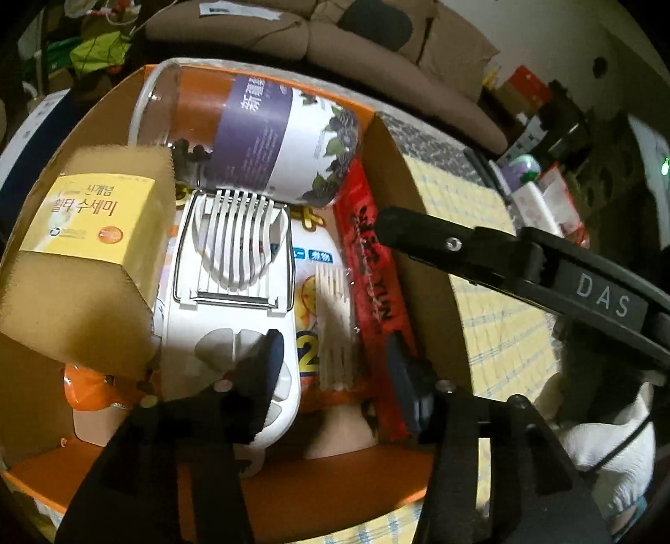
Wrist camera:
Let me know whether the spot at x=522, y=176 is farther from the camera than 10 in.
yes
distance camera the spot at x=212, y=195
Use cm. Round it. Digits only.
15
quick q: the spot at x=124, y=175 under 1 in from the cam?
no
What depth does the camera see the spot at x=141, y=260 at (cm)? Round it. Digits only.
10
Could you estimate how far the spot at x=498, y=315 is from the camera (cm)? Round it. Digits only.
32
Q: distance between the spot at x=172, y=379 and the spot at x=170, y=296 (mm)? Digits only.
47
